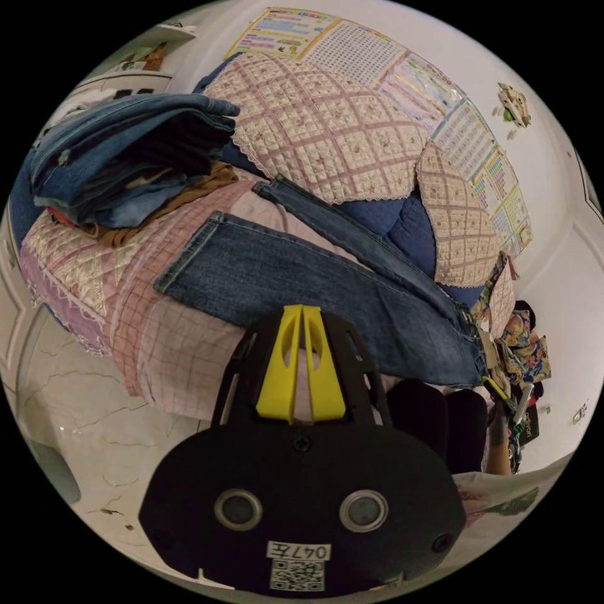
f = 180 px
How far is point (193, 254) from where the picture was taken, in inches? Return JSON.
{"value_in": 10.7}
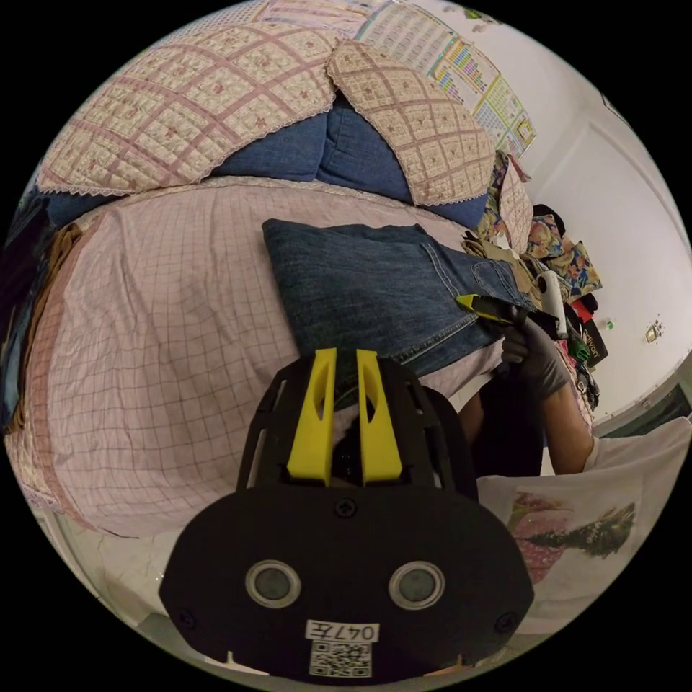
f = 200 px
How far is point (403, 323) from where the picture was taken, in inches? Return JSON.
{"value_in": 12.0}
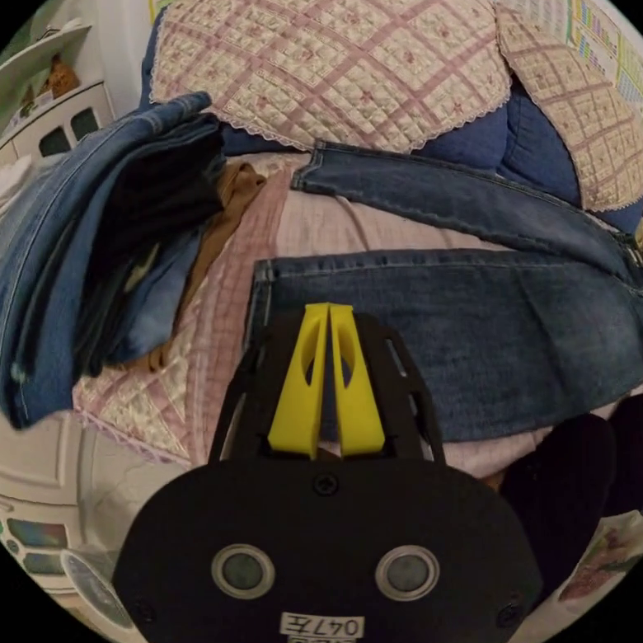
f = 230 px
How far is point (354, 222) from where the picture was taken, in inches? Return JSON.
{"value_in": 15.2}
